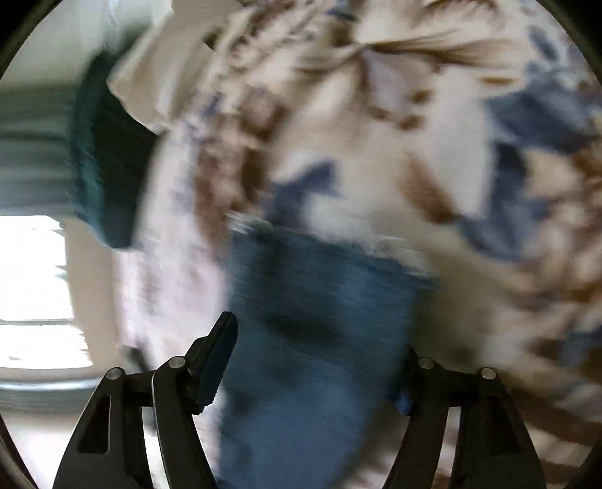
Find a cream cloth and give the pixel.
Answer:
(150, 78)

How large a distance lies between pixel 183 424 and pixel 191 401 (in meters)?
0.017

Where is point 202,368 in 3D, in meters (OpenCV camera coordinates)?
(-0.036, 0.045, 0.070)

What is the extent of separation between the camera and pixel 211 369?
0.249ft

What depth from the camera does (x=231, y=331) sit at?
106mm

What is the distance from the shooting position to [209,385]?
0.071 m

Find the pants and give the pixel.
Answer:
(320,301)

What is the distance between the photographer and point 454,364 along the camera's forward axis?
0.071 metres

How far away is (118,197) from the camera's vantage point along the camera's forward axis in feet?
1.344

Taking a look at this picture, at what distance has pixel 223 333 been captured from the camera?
0.095 m

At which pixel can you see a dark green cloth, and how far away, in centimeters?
[109, 169], 35.9 centimeters

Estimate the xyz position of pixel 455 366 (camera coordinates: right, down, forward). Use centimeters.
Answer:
(6.4, 5.0, 7.0)

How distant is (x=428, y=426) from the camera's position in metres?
0.041

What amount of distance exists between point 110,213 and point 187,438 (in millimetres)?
577

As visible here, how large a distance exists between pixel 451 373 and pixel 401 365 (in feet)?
0.069

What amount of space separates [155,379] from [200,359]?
2.0 centimetres

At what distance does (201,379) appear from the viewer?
6.6 cm
